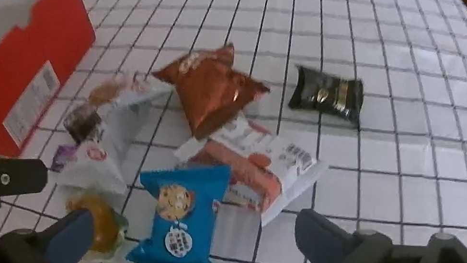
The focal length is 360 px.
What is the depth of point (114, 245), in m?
0.255
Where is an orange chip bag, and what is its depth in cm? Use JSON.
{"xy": [213, 91], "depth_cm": 29.7}
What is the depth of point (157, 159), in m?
0.314
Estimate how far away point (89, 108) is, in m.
0.323
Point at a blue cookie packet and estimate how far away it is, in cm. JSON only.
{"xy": [177, 216], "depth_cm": 23.3}
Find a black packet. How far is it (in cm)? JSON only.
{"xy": [328, 91], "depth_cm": 30.2}
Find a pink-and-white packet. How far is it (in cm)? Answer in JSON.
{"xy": [261, 158], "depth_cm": 25.7}
